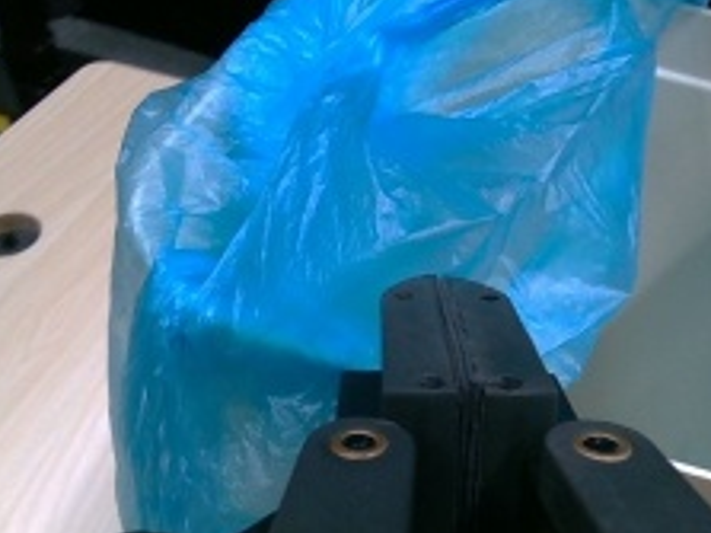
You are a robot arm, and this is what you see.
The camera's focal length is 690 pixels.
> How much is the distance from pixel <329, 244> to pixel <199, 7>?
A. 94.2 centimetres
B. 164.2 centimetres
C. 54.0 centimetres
B. 164.2 centimetres
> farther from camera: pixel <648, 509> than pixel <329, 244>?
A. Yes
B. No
B. No
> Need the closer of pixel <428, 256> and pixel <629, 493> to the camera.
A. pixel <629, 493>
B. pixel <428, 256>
A. pixel <629, 493>
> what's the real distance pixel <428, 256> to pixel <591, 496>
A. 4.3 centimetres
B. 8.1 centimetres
B. 8.1 centimetres
